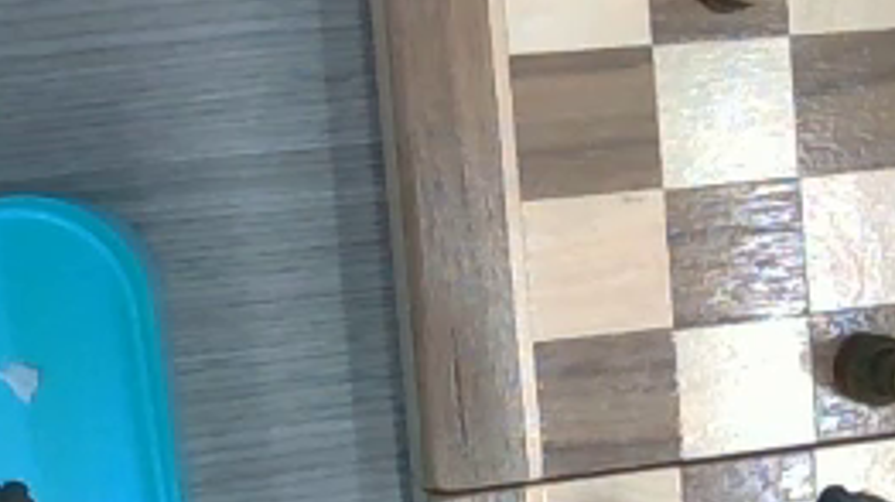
**Question:** In the real world, how wide is the board square seen at (589, 117)?
**Answer:** 2.9 cm.

**Question:** Estimate depth: the board square seen at (589, 117).
**Answer:** 27.6 cm.

